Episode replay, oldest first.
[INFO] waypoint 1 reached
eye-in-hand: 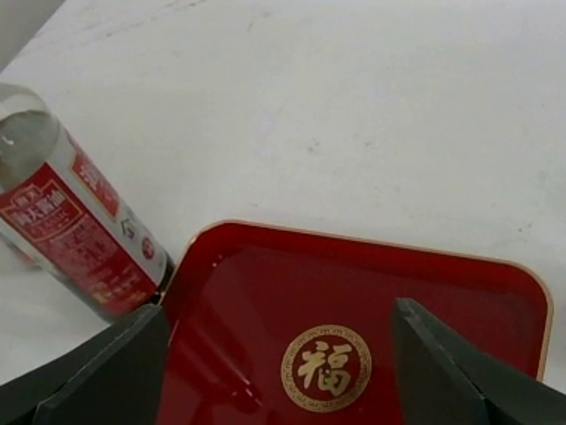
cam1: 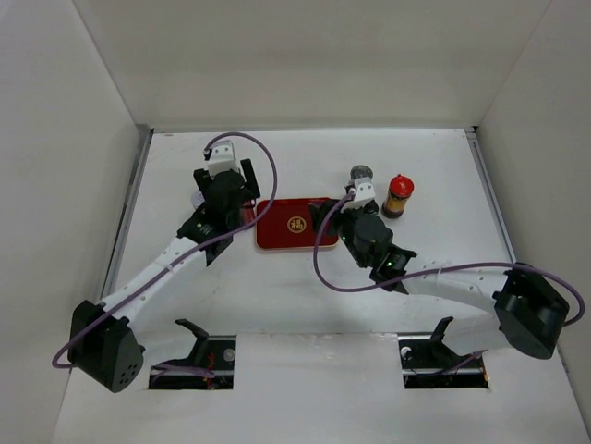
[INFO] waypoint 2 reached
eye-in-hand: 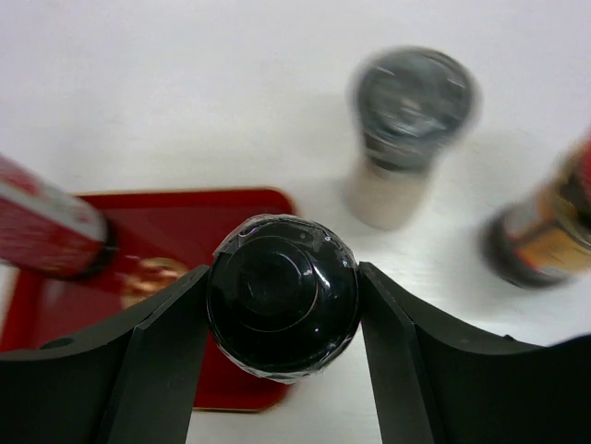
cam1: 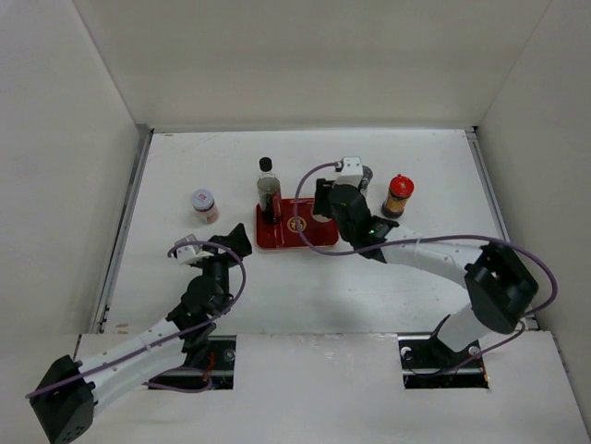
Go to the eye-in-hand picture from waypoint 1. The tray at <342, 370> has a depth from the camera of 344 mm.
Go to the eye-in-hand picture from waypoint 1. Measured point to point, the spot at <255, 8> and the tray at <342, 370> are 406 mm apart.
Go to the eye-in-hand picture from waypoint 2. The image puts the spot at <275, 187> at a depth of 315 mm.
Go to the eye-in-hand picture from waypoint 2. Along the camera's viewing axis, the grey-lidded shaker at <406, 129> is 176 mm out.
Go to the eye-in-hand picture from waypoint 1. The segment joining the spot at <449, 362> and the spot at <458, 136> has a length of 357 mm.
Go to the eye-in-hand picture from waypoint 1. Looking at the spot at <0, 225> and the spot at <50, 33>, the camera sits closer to the spot at <0, 225>.
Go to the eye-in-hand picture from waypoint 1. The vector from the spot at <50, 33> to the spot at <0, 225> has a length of 463 mm.
